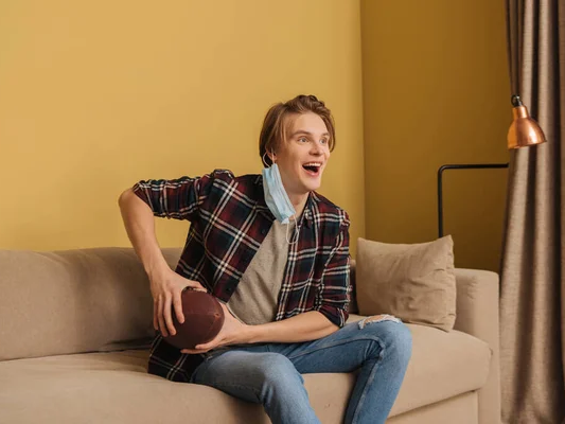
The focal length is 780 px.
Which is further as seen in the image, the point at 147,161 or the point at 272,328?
the point at 147,161

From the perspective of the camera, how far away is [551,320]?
3169mm

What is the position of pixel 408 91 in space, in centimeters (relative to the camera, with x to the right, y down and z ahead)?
(65, -62, 400)

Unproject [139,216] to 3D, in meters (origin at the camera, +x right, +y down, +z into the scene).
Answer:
(-0.38, 0.01, 2.04)

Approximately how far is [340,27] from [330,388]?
2440 mm

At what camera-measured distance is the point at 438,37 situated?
386 centimetres

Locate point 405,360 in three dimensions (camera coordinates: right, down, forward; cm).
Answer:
(33, 40, 208)

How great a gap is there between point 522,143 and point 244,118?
3.95 feet

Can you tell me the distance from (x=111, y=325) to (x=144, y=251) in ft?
1.51

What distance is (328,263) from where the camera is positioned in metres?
2.22

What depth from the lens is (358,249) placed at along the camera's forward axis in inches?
122

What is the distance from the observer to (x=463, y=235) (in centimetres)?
381

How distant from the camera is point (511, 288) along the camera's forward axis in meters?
3.22

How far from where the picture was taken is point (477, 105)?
3.74 m

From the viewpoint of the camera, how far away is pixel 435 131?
12.8 ft

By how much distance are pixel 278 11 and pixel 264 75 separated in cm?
33

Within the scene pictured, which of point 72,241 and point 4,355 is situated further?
point 72,241

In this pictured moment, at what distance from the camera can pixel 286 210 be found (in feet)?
6.91

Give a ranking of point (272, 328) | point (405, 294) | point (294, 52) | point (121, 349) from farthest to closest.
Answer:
1. point (294, 52)
2. point (405, 294)
3. point (121, 349)
4. point (272, 328)

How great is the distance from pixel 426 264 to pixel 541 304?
2.00 feet

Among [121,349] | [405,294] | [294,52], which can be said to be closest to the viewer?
[121,349]

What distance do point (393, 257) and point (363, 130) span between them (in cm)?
136

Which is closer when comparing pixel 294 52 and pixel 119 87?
pixel 119 87
